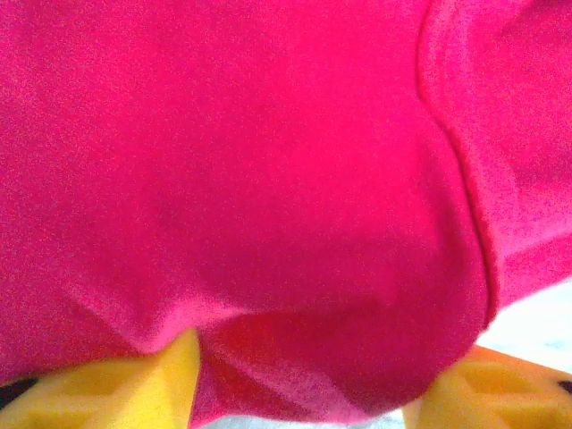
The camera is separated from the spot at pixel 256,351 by 0.081 m.
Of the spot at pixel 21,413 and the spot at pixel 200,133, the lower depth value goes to the spot at pixel 21,413.
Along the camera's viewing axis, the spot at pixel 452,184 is 0.080 m out.
